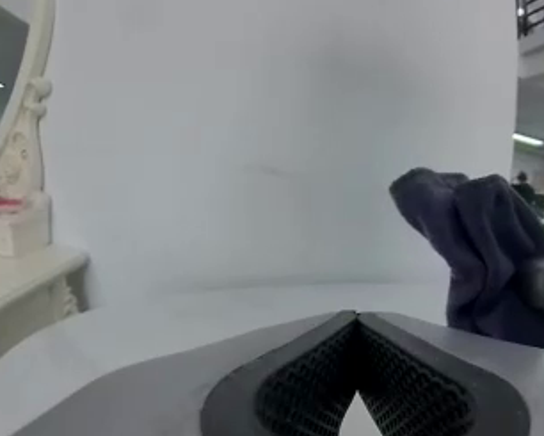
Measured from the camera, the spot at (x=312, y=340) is 8.9 cm away.
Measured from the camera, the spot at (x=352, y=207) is 66.8 cm away.
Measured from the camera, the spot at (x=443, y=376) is 5.9 cm away.
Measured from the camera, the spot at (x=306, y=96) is 61.6 cm away.
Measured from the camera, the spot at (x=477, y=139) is 62.2 cm away.
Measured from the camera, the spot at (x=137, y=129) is 64.3 cm away.
